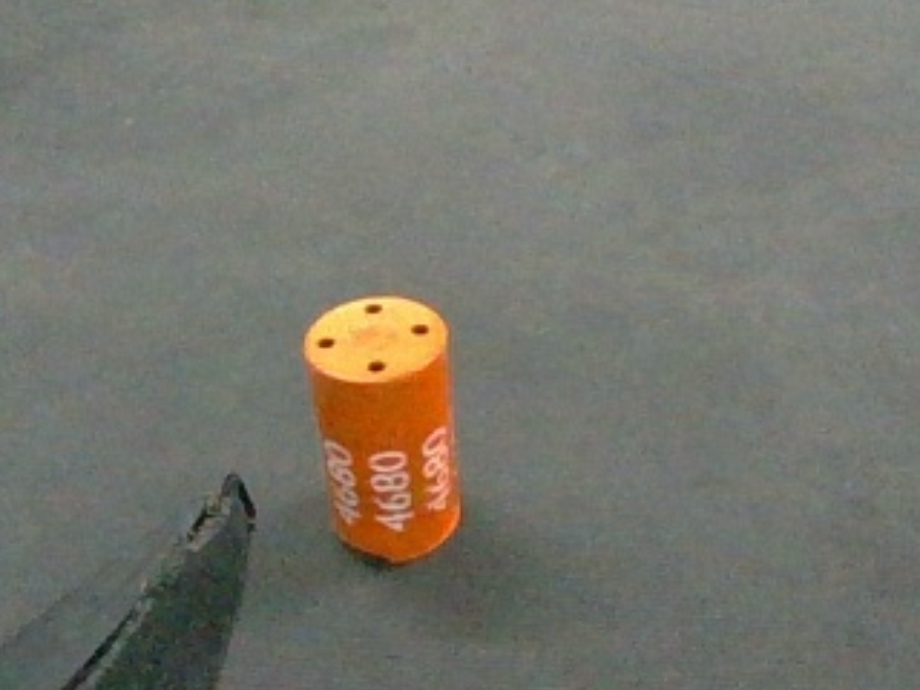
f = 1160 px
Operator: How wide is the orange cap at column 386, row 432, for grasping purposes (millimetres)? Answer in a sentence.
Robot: To fit around the orange cap at column 386, row 432, the fingers should spread 42 millimetres.
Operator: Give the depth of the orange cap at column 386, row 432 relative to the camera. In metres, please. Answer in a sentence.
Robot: Relative to the camera, the orange cap at column 386, row 432 sits at a depth of 0.358 metres.
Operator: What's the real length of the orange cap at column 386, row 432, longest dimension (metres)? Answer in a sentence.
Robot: Along its longest axis, the orange cap at column 386, row 432 measures 0.090 metres.
